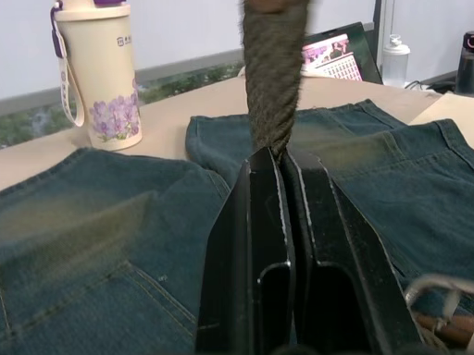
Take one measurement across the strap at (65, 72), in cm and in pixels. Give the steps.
Real size ≈ 13.6 cm
Opposite edges: (52, 7), (77, 125)
Apparent size = sqrt((77 - 52)^2 + (125 - 7)^2) = 121 px
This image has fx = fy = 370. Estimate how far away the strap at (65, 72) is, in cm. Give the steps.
Depth = focal length * real size / apparent size = 370 * 13.6 / 121 = 41.6 cm
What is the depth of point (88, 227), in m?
0.29
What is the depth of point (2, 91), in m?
0.61
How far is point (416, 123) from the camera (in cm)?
49.8
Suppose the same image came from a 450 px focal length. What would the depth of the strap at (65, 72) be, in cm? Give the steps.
Depth = focal length * real size / apparent size = 450 * 13.6 / 121 = 50.6 cm
